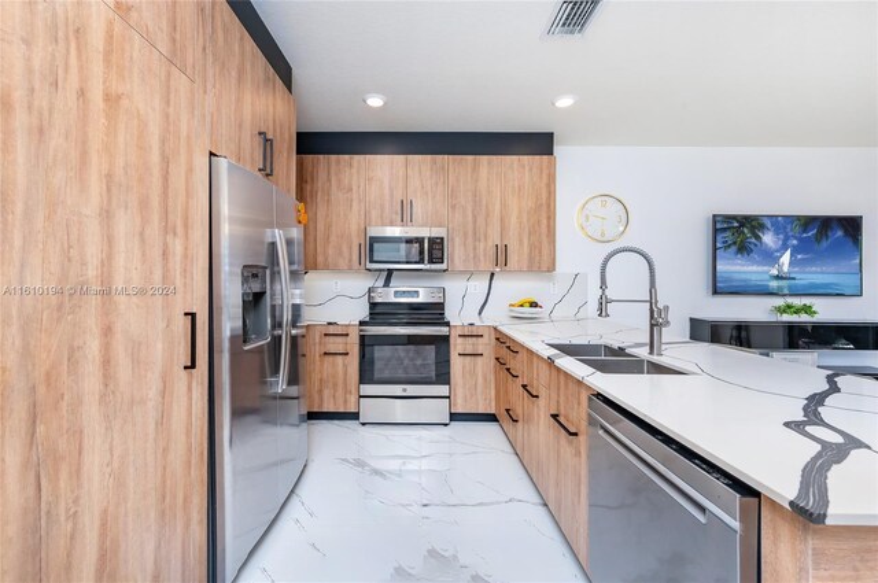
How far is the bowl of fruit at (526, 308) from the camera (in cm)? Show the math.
Opposite edges: (508, 308), (544, 308)
Real size ≈ 32.3 cm
Apparent size = 544 - 508 = 36 px
Focal length ≈ 400 px
Distance from the camera = focal length × real size / apparent size = 400 × 32.3 / 36 = 358.9 cm
